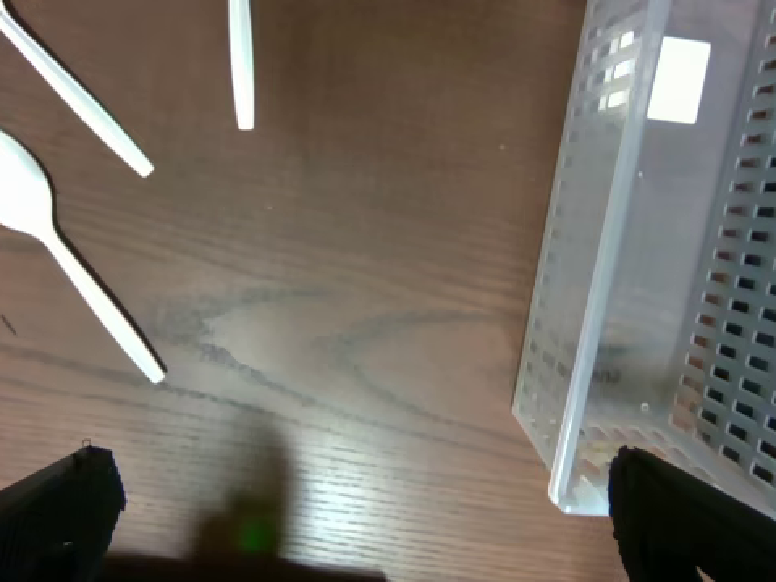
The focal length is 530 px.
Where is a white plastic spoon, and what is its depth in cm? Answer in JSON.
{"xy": [55, 249], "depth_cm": 28.8}
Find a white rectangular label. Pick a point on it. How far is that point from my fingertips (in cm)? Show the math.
Where the fingertips would meet: at (352, 477), depth ≈ 9.5 cm
White rectangular label: at (681, 81), depth ≈ 30.2 cm
Forward = object depth - fingertip depth = 30.2 - 9.5 = 20.7 cm
Right of the fingertips ≈ 18.9 cm
Down from the fingertips ≈ -15.6 cm
Distance = √(forward² + right² + down²) = √(20.7² + 18.9² + (-15.6)²) = 32.1 cm
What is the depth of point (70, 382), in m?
0.305
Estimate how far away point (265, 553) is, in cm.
34.0
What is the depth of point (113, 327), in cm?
30.0
